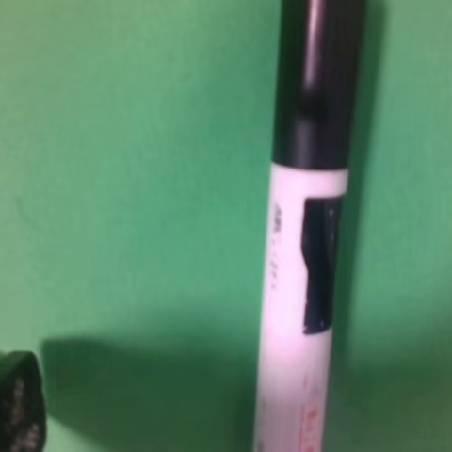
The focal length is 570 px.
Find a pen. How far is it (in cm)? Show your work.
Pixel: (310, 174)
Edges: (268, 224), (336, 228)
Apparent size = √((336 - 268)² + (228 - 224)²) = 68 px
Actual size ≈ 1.4 cm
Depth = focal length × actual size / apparent size = 570 × 1.4 / 68 = 11.7 cm
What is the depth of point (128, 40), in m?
0.119
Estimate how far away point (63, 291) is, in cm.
13.3
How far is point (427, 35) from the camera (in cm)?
12.2
